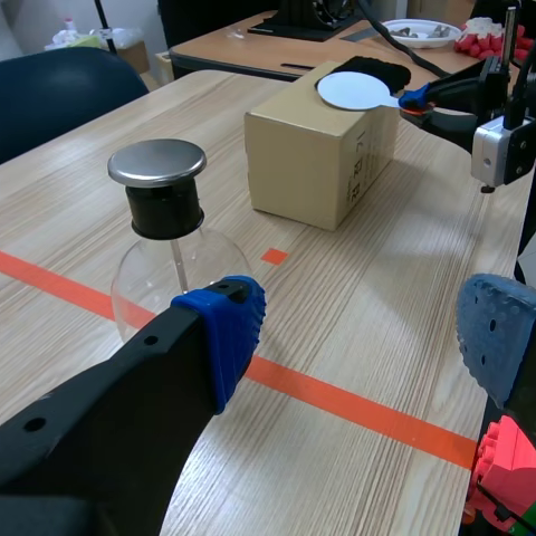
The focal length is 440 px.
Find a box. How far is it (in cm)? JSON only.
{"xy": [316, 155], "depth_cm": 39.4}
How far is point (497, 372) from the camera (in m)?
0.116
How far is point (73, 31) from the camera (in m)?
1.986
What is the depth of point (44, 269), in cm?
38.9
